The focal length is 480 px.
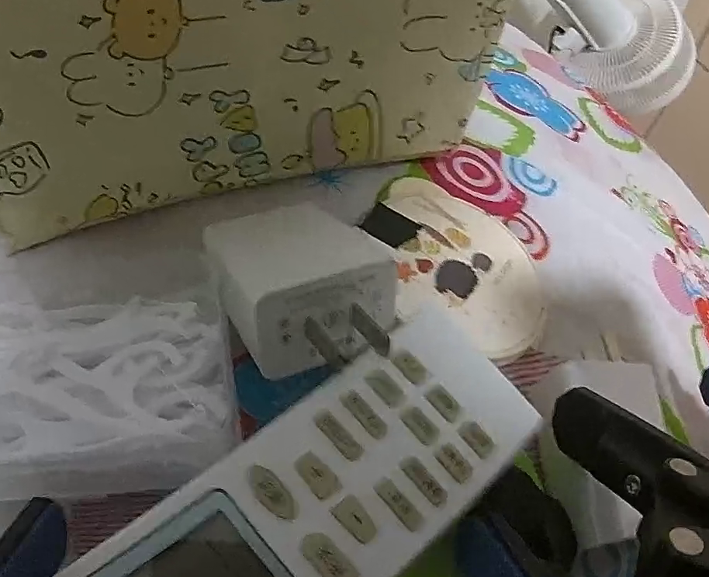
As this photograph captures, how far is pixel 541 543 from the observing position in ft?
0.350

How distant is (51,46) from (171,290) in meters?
0.087

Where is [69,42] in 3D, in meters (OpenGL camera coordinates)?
(-0.067, 0.067, -0.094)

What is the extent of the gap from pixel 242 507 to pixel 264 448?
0.046 feet

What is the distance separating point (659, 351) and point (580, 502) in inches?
4.48

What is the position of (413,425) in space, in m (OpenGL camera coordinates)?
(0.014, -0.031, -0.107)

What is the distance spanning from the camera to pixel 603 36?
2.042 ft

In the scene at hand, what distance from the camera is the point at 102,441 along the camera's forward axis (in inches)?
4.04

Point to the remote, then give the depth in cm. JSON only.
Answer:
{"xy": [292, 523], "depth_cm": 8.9}

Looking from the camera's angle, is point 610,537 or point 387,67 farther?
point 387,67

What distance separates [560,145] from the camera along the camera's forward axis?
274 mm

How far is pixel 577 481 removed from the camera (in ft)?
0.404

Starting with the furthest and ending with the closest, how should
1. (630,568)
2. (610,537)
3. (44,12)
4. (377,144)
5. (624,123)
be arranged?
(624,123) > (377,144) > (630,568) > (610,537) > (44,12)

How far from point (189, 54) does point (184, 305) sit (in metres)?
0.073

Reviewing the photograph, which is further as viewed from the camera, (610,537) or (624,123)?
(624,123)

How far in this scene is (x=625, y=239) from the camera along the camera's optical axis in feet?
0.773

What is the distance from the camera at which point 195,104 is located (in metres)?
0.134

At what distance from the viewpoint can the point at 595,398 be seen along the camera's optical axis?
0.117 metres
